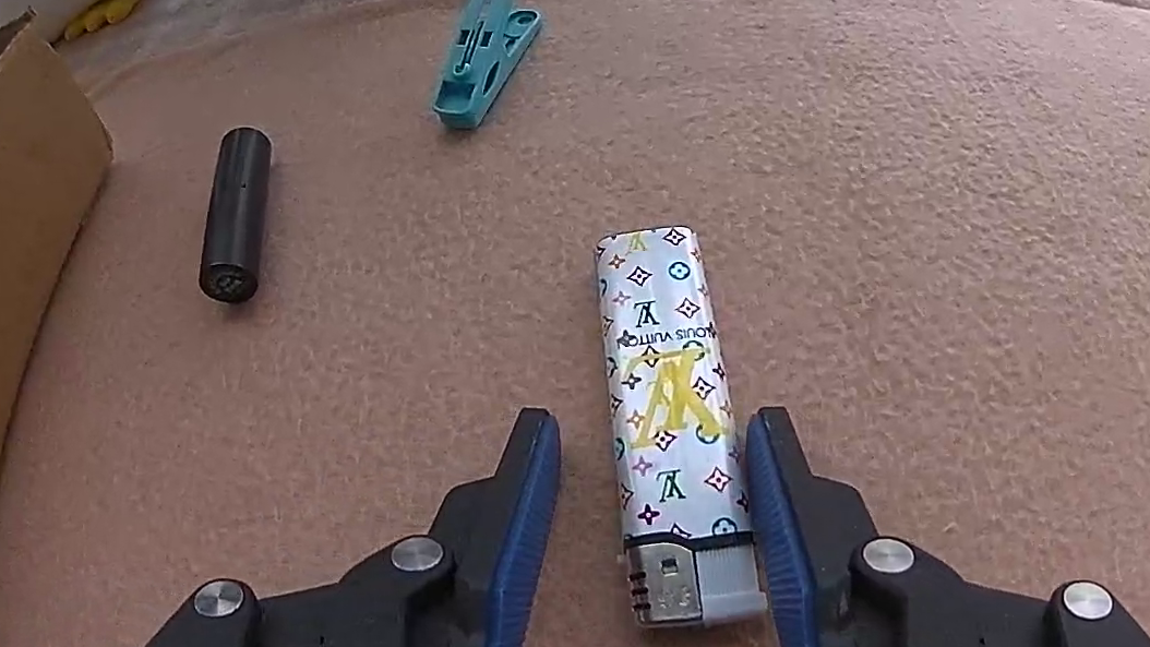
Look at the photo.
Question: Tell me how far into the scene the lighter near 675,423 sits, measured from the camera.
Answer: roughly 12.0 cm

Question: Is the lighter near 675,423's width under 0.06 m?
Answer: yes

